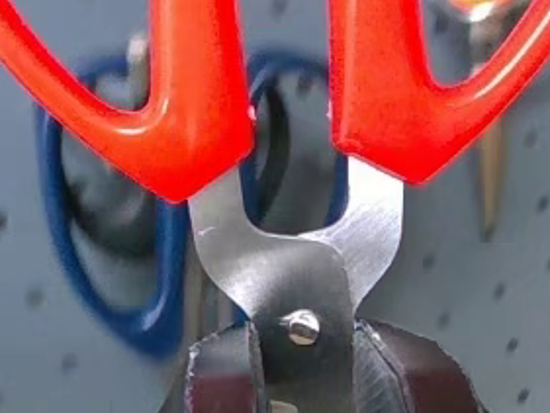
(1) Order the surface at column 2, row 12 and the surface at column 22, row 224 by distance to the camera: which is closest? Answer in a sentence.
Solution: Of the surface at column 2, row 12 and the surface at column 22, row 224, the camera is closer to the surface at column 2, row 12.
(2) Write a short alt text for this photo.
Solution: Scissors held in front of a pegboard
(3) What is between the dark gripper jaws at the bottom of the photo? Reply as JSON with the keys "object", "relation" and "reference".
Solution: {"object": "scissors", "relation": "between", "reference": "gripper jaws"}
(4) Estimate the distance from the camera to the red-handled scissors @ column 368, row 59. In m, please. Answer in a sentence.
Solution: The photo places the red-handled scissors @ column 368, row 59 at a depth of 0.093 m.
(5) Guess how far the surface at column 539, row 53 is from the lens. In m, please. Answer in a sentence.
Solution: The surface at column 539, row 53 is at a depth of 0.098 m.
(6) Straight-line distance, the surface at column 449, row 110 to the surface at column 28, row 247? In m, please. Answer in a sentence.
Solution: The surface at column 28, row 247 lies at a distance from the surface at column 449, row 110 of about 0.157 m.
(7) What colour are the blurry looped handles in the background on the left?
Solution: Dark blue
